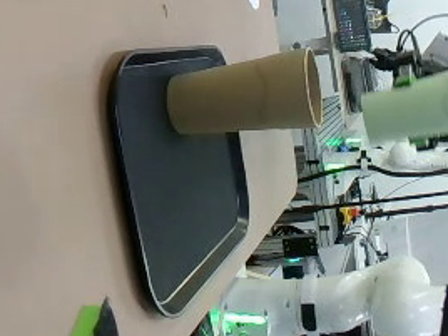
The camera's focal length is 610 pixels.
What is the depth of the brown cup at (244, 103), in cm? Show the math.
Real span ≈ 6.7 cm
Opposite edges: (242, 64), (246, 129)
Span in pixels = √((246 − 242)² + (129 − 64)²) = 65 px
Depth = focal length × real span ÷ span in pixels = 610 × 6.7 ÷ 65 = 62.9 cm
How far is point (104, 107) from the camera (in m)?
0.52
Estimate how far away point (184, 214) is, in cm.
64.9
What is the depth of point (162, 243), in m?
0.58
